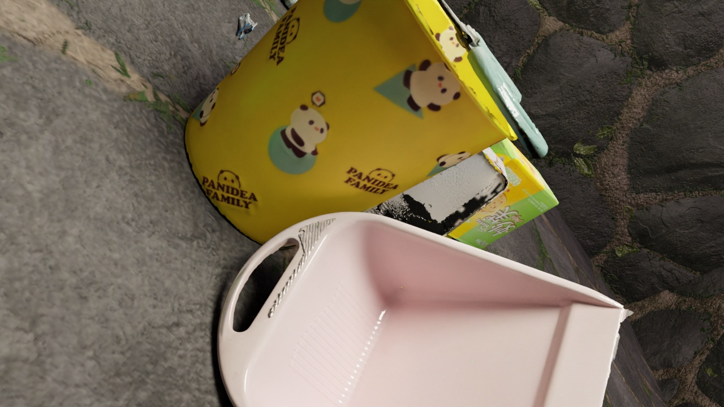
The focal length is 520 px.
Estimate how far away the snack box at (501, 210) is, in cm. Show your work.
Endpoints: (446, 235), (542, 176)
Actual span ≈ 17.1 cm
Apparent span = sqrt((542 - 446)^2 + (235 - 176)^2) = 113 px
Distance from the camera = focal length * actual span / apparent span = 520 * 17.1 / 113 = 78.7 cm
